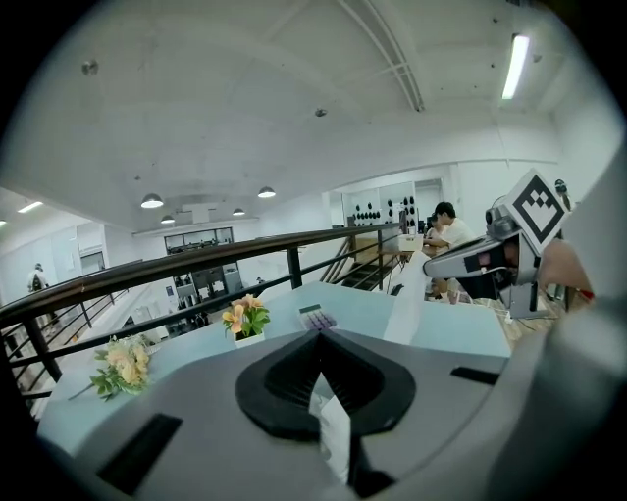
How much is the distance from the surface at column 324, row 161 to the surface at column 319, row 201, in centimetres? About 123.0cm.
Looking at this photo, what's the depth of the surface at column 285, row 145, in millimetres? About 3413mm.
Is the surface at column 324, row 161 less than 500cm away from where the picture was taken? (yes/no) Yes.
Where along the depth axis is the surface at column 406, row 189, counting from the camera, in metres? About 4.186m.
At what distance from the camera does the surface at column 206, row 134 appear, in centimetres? About 231.2cm.
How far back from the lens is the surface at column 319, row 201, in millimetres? About 4513mm.
